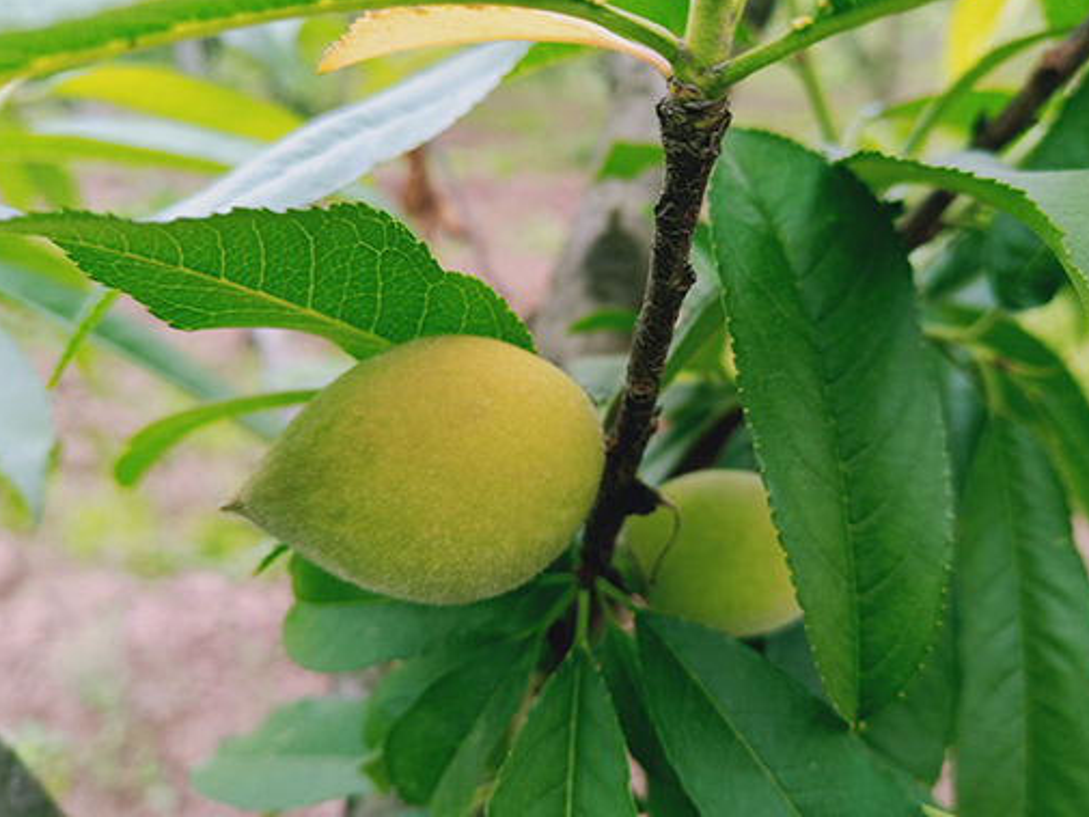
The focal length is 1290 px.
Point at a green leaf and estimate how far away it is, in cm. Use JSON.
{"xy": [835, 408], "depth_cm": 17.0}
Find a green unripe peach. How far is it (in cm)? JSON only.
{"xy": [436, 471], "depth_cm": 15.0}
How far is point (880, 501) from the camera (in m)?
0.170
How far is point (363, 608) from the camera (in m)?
0.201
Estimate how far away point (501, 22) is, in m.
0.132
